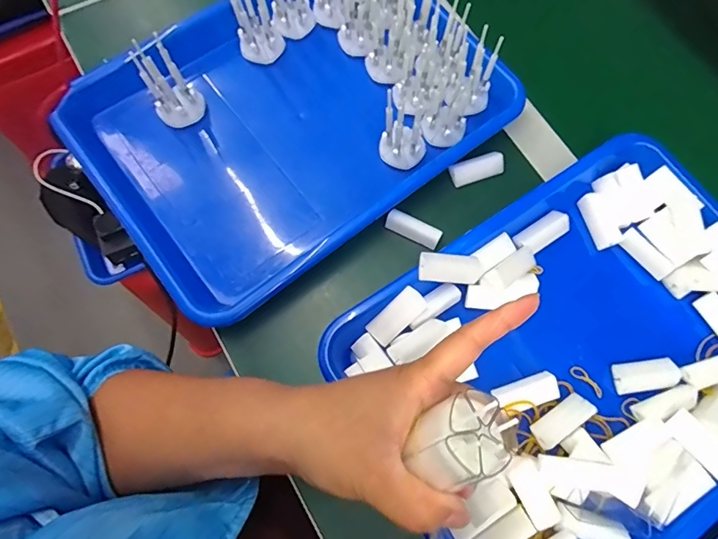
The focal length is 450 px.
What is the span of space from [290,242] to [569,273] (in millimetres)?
229

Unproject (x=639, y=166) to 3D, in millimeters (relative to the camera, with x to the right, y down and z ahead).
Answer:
(233, -85, 352)

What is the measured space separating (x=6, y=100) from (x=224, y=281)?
0.72 metres

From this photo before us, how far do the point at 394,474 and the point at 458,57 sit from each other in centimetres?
33.6

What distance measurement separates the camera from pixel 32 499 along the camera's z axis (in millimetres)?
232

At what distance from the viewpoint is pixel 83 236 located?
708mm

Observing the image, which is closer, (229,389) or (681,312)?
(229,389)

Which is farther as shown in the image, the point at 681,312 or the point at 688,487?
the point at 681,312

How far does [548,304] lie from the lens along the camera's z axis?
1.142 feet

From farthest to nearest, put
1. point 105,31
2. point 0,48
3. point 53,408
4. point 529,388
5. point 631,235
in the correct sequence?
point 0,48
point 105,31
point 631,235
point 529,388
point 53,408

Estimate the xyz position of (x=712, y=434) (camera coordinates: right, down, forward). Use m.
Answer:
(0.241, 0.112, 0.288)

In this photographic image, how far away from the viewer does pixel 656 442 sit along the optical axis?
293mm

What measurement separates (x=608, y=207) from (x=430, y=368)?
0.774 ft

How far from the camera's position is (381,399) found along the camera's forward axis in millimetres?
225

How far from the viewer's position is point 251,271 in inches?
14.18

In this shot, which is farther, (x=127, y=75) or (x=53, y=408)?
(x=127, y=75)

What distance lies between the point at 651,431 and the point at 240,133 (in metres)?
0.40

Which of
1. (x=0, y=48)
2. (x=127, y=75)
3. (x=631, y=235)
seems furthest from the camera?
(x=0, y=48)

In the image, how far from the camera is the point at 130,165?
389mm

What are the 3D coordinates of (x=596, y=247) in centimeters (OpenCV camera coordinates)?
(19.7, -1.8, 35.6)

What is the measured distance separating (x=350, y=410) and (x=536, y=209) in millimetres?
230

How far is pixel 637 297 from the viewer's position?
0.35m

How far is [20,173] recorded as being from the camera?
3.925 ft
